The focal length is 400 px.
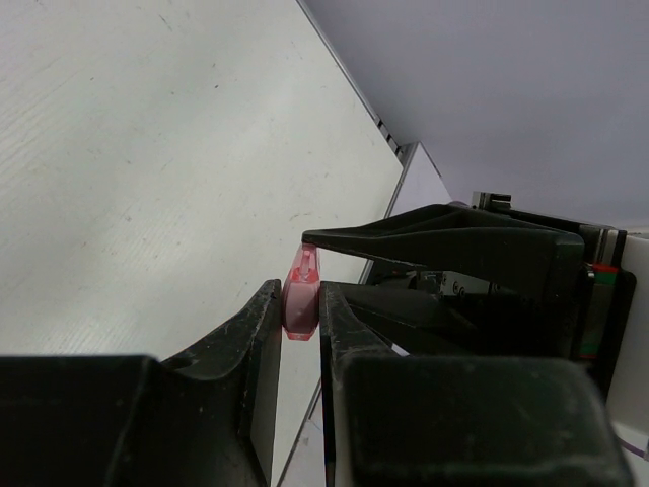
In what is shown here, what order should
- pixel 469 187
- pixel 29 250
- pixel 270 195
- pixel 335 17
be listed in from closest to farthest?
pixel 29 250
pixel 270 195
pixel 335 17
pixel 469 187

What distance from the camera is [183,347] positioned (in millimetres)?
354

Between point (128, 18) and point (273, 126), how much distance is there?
6.74 inches

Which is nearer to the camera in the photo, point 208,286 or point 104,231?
point 104,231

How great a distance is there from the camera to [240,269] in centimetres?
40.6

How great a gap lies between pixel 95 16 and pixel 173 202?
0.160 m

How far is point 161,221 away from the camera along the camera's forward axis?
13.72 inches

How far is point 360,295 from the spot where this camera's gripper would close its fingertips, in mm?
53

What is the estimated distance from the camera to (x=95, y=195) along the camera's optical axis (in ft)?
1.017

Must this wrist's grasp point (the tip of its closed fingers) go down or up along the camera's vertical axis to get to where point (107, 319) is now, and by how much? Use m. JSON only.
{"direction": "down", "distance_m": 0.040}

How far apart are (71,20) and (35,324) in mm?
231

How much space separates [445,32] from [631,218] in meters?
0.436

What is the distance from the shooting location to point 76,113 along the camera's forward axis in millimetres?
304

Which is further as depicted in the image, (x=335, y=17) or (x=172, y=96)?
(x=335, y=17)

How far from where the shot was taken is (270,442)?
103mm

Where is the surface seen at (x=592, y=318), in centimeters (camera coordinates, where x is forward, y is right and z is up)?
(12.2, 8.6, -2.2)

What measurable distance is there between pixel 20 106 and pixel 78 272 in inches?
4.87

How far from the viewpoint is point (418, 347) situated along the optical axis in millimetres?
169

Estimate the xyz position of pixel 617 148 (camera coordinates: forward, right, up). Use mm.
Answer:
(562, 429, 141)

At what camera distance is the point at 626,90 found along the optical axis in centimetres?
49.7

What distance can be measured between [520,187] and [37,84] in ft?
2.230

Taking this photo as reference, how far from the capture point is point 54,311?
28.4 centimetres

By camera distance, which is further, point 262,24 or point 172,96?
point 262,24

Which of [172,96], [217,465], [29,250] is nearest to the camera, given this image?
[217,465]

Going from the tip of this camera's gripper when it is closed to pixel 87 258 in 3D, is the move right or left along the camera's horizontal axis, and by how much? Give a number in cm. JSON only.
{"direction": "left", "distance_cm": 17.0}

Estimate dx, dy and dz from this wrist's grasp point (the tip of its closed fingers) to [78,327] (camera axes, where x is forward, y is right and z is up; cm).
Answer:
(14.5, -17.3, -4.3)

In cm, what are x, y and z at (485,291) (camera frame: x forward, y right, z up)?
(17.4, 7.4, -1.9)
